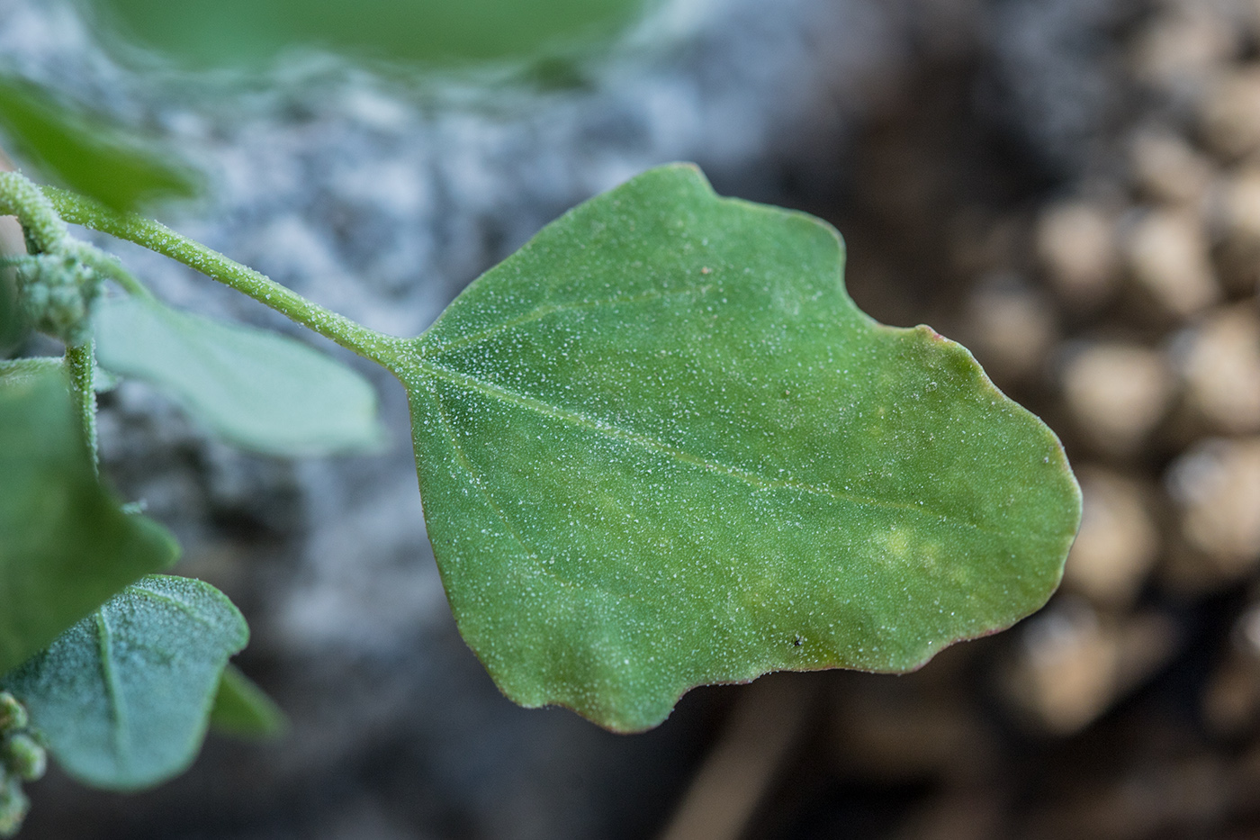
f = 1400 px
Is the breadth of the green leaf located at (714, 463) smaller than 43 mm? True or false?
true
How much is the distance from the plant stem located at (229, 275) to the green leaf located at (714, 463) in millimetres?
about 23 mm
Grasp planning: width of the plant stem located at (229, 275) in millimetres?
about 1 mm
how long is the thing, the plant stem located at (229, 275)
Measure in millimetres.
about 16 mm
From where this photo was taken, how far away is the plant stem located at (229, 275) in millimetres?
about 58 mm
